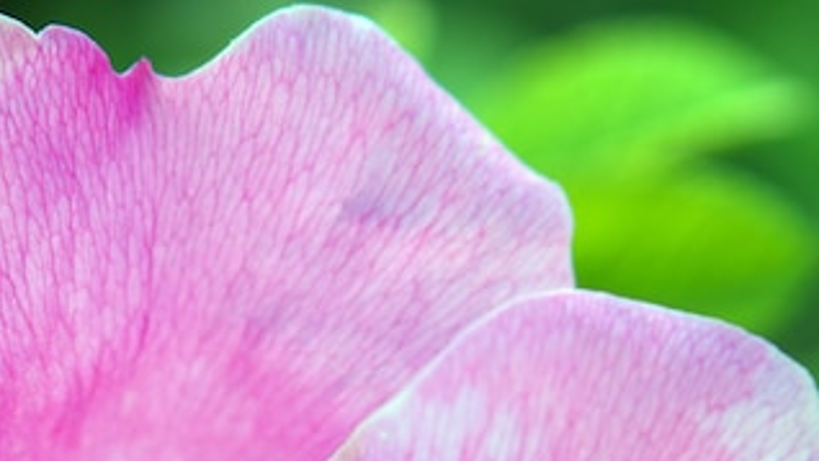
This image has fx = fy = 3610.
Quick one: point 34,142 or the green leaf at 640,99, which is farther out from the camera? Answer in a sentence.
Between the green leaf at 640,99 and point 34,142, the object deeper in the scene is the green leaf at 640,99.
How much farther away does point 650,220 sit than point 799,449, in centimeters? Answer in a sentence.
Taking point 799,449 as the reference, point 650,220 is farther away by 3.6 cm.
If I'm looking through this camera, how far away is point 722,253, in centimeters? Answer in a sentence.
The image puts point 722,253 at a depth of 20.6 cm.
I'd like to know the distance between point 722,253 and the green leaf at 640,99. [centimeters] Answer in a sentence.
The green leaf at 640,99 lies at a distance from point 722,253 of about 1.5 cm.
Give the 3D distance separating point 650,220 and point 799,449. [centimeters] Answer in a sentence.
distance from point 650,220 to point 799,449 is roughly 3.9 cm
